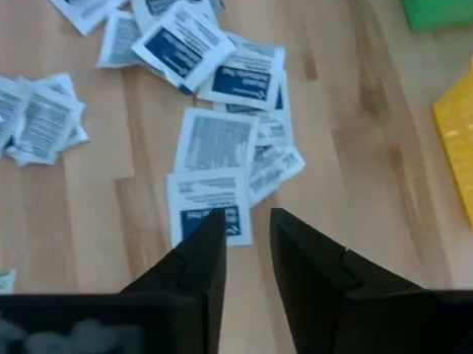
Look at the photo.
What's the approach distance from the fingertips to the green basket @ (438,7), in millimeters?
The green basket @ (438,7): 136 millimeters.
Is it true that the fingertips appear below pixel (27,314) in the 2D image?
No.
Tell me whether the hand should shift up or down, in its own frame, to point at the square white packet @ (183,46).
Shift up.
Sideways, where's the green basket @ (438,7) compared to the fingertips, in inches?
Estimate: 5.0 inches right.
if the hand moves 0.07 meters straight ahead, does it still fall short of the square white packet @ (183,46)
yes
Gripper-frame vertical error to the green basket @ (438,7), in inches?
Shift 3.1 inches up.
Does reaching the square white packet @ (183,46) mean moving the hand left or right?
From what I can see, left.
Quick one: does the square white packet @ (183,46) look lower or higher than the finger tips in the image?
In the image, the square white packet @ (183,46) appears higher than the finger tips.
